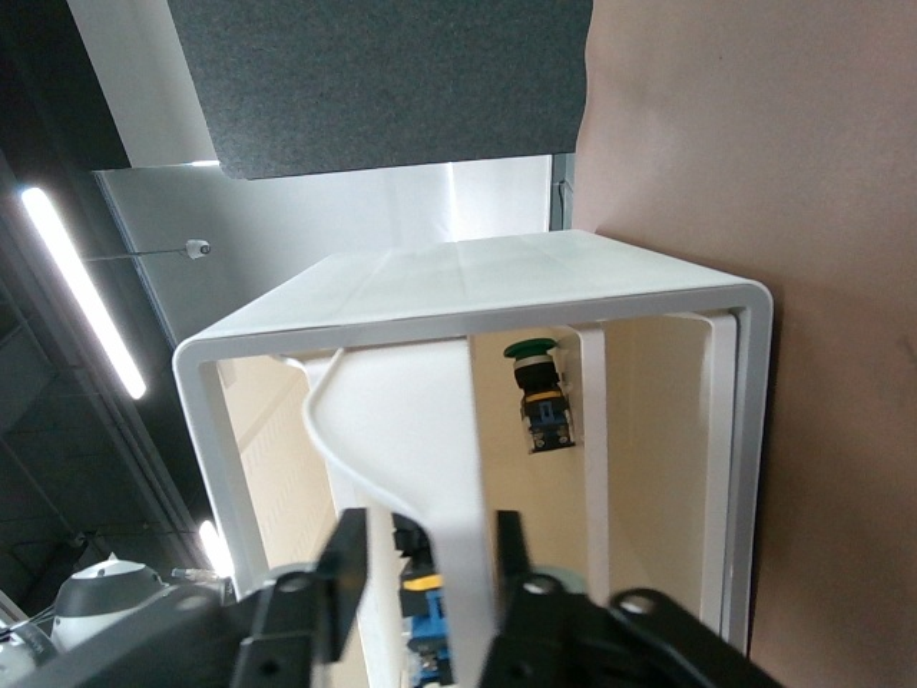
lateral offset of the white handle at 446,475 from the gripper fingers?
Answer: Right by 6 mm.
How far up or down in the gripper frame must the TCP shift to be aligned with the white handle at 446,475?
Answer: Up by 26 mm.
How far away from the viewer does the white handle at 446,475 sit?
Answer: 161 mm.
